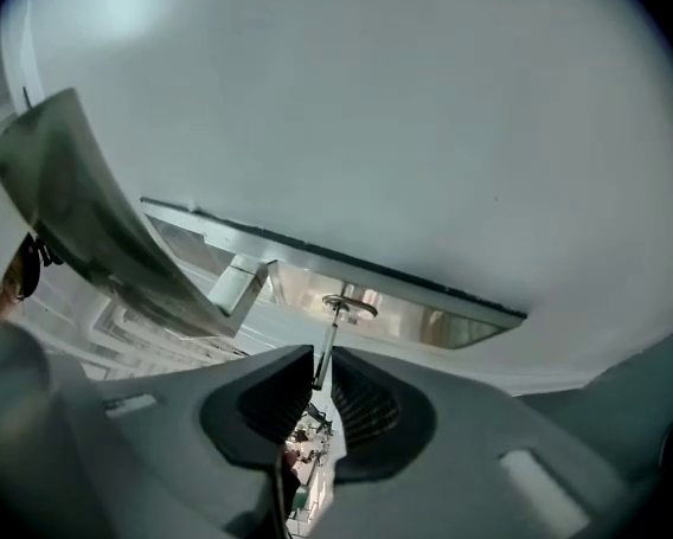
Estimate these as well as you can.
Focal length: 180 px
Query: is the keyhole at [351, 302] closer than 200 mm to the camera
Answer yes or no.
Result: yes
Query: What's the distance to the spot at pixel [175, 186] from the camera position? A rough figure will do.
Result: approximately 76 mm
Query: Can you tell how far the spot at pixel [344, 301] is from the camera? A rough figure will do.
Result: approximately 120 mm
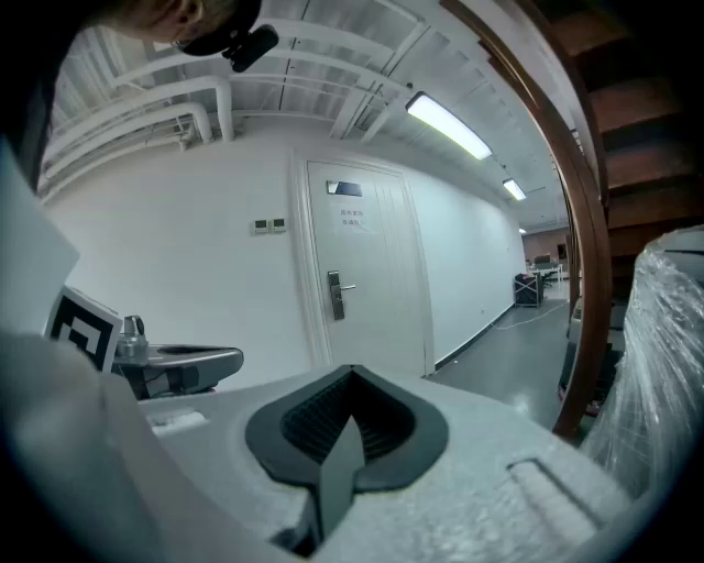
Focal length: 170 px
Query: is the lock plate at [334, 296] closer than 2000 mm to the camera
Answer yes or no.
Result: yes
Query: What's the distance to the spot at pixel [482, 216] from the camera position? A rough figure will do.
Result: approximately 2100 mm
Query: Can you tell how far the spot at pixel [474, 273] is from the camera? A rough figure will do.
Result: approximately 1850 mm
